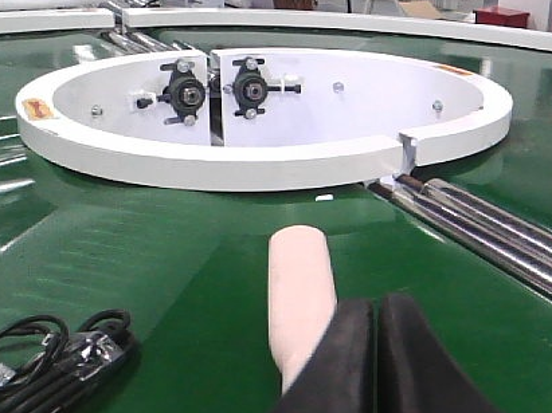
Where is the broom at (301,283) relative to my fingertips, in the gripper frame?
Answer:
Left: 39 mm / down: 120 mm / forward: 230 mm
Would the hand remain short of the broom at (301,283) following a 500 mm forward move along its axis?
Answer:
No
